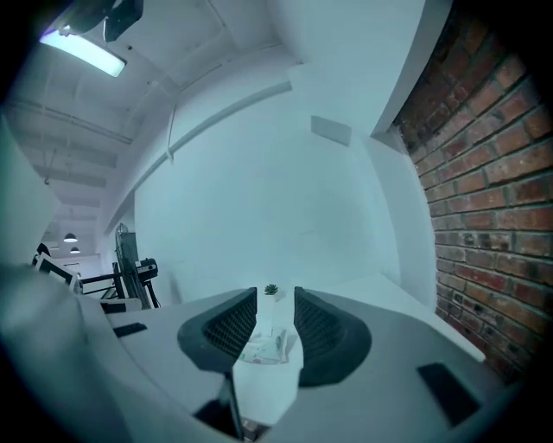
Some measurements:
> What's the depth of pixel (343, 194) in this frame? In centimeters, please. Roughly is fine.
62 cm.
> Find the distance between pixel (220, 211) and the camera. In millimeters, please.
804 mm.
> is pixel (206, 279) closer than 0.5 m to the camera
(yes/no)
No.
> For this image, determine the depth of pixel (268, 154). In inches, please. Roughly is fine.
29 in.
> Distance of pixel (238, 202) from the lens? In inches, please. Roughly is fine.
30 in.
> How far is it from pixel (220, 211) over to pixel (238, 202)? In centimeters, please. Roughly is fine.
14 cm.
